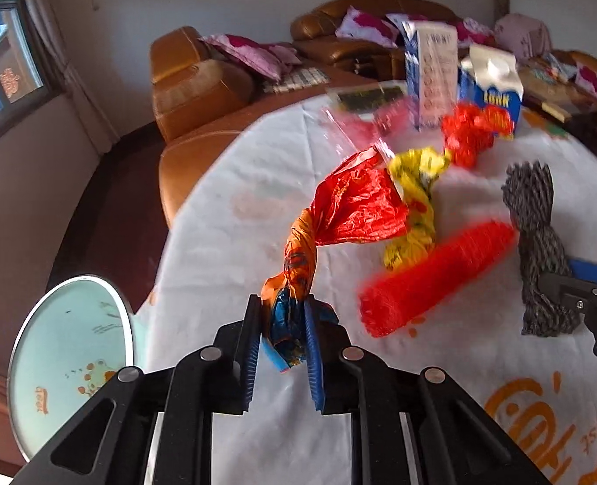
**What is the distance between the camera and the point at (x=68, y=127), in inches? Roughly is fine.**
55 inches

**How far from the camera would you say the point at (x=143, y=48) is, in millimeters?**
1630 millimeters

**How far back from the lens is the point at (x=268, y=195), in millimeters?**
233 millimeters

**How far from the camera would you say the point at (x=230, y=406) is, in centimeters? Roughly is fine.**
7 centimeters

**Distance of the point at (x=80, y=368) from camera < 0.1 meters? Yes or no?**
no

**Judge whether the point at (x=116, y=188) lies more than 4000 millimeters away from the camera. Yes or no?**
no

